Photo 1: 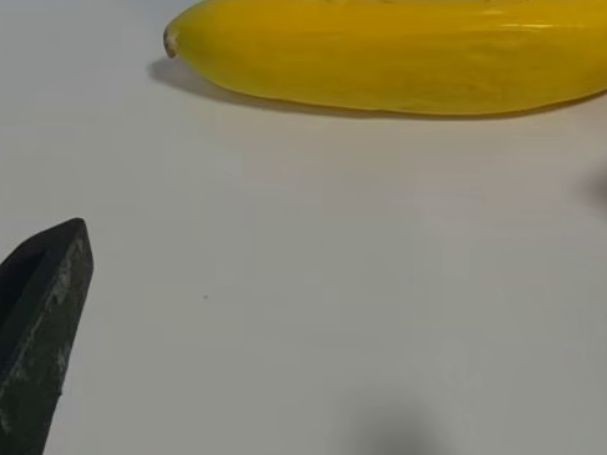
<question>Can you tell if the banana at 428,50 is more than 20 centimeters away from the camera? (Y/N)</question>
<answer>Y</answer>
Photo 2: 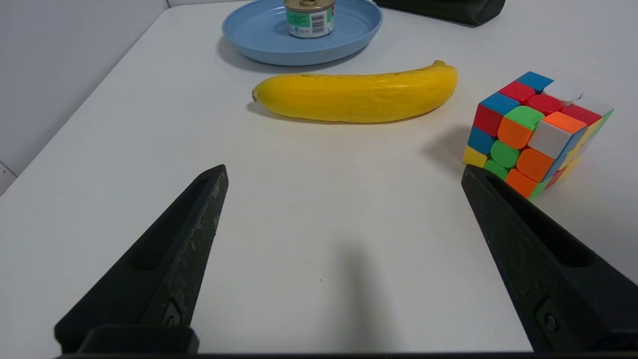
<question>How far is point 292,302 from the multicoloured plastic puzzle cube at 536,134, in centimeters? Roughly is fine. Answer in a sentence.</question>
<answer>The real-world distance between point 292,302 and the multicoloured plastic puzzle cube at 536,134 is approximately 17 centimeters.</answer>
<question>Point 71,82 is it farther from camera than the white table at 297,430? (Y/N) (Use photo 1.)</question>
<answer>Y</answer>
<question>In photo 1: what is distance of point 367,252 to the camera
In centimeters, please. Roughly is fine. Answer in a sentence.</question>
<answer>From the lens, point 367,252 is about 24 centimeters away.</answer>
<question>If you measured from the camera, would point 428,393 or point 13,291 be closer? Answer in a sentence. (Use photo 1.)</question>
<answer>Between point 428,393 and point 13,291, the one more in the foreground is point 13,291.</answer>
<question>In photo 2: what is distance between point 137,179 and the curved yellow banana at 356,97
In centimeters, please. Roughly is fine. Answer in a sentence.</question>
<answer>The 3D distance between point 137,179 and the curved yellow banana at 356,97 comes to 19 centimeters.</answer>
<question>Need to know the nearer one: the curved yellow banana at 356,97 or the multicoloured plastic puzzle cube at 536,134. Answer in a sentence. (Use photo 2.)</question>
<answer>From the camera's viewpoint, the closer of the curved yellow banana at 356,97 and the multicoloured plastic puzzle cube at 536,134 is the multicoloured plastic puzzle cube.</answer>
